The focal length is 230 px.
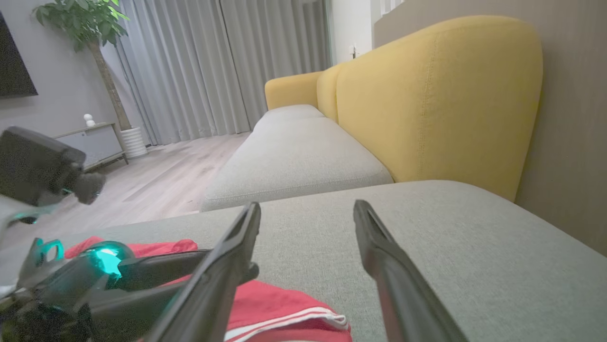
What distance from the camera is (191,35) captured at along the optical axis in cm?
316.3

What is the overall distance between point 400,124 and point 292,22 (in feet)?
11.060

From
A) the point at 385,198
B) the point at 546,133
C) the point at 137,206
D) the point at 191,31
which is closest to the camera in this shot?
the point at 385,198

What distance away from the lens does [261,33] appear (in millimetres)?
3220

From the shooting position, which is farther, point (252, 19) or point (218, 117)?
point (218, 117)

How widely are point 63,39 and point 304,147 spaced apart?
130.07 inches

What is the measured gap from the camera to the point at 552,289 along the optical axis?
0.217 meters

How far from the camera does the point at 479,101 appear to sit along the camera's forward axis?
0.503 m

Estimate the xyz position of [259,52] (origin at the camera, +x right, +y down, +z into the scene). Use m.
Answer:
(-0.640, -1.972, 3.311)

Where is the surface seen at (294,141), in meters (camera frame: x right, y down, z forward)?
(-0.037, -0.195, 0.945)

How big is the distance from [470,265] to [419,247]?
54mm

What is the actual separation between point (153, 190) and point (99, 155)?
1.196 metres

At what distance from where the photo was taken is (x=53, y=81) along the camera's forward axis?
2196mm

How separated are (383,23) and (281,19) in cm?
245.3

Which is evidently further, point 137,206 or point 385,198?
point 137,206

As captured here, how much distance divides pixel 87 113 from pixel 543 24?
3693mm

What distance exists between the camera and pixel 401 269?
2.77 inches

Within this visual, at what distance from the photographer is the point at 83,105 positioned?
2.531m

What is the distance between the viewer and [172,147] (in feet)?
11.211

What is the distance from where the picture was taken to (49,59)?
2.155 metres

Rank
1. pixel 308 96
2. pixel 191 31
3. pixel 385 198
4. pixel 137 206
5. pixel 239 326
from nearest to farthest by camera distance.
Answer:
1. pixel 239 326
2. pixel 385 198
3. pixel 137 206
4. pixel 308 96
5. pixel 191 31

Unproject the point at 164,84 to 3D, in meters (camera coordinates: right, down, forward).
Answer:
(-2.036, -1.541, 3.369)

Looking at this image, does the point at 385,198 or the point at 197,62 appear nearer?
the point at 385,198
